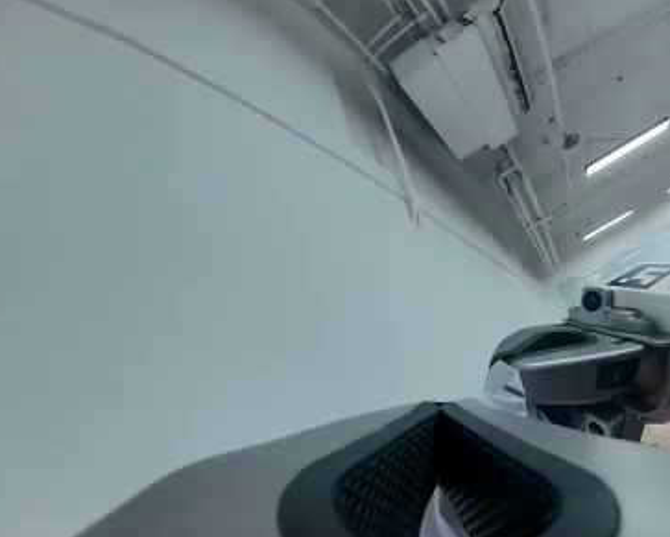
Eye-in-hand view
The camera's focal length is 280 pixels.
Q1. What's the depth to the point at (x=626, y=52)?
A1. Estimated at 1.43 m.

Q2. Is the point at (x=287, y=23) at less than 2 m from the camera? Answer yes or no.
A2. Yes

Q3. Distance from the point at (x=635, y=214) to the point at (x=347, y=229)?
A3. 7.57 m or so.

Q4. Depth comparison between the point at (x=347, y=229) and the point at (x=646, y=71): which is farther?
A4. The point at (x=646, y=71), I'd say.

Q5. Looking at this photo, what's the depth of the point at (x=635, y=214)?
A5. Looks like 3.94 m.

Q6. Give me the depth of the point at (x=473, y=178).
A6. The depth is 3.05 m.

